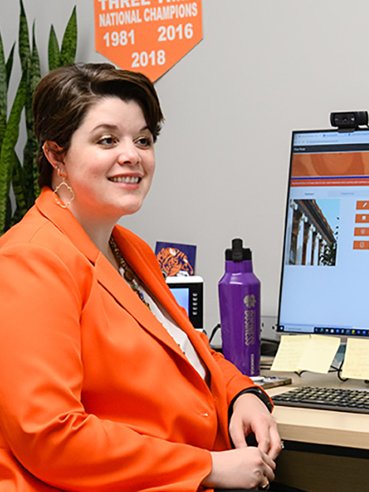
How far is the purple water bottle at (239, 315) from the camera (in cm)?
217.4
